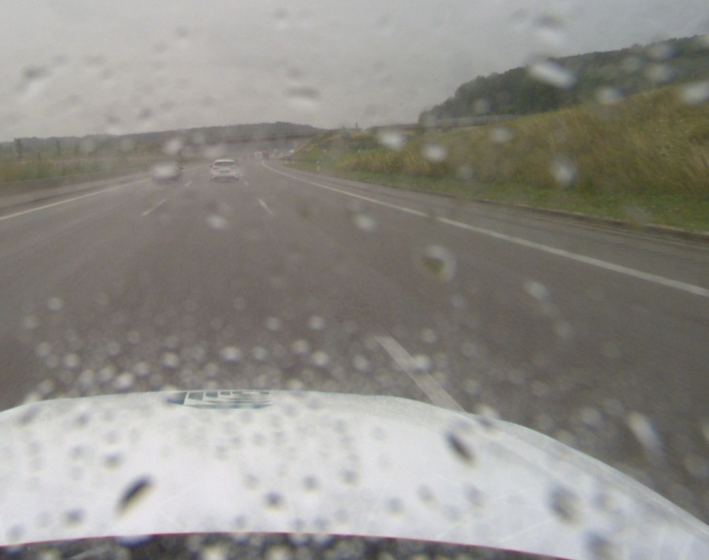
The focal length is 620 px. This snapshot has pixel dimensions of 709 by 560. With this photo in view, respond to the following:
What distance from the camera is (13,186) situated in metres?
19.2

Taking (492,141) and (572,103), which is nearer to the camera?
(572,103)

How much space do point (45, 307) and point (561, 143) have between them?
23637 mm

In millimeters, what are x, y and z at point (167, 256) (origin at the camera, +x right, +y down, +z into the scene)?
(-2929, -312, 9451)

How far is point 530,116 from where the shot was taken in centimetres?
3440

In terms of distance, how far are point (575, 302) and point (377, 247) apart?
3.77 meters

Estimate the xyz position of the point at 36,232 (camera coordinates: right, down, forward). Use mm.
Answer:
(-6704, -869, 12148)

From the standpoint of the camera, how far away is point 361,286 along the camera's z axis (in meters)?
7.57

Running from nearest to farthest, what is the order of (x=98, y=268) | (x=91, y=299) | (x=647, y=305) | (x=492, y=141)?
(x=91, y=299) < (x=647, y=305) < (x=98, y=268) < (x=492, y=141)

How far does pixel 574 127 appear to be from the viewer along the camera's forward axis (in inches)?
1078

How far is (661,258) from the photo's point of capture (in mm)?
10155

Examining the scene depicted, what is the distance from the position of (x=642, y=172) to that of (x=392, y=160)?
24.0 metres

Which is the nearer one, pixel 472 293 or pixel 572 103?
pixel 472 293

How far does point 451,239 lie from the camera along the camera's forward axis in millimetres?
11818

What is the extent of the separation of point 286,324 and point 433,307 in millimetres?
1652

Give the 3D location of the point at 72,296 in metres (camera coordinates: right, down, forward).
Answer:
(-3.10, 0.24, 6.53)

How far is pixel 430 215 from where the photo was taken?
16520mm

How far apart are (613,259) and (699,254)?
2.87 m

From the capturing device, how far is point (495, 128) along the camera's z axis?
34.9 m

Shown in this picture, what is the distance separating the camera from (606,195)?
20442 millimetres

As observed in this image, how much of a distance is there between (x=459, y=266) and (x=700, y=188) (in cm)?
1104

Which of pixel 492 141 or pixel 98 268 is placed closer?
pixel 98 268

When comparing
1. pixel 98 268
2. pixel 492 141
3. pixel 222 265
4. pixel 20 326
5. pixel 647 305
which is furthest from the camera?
pixel 492 141
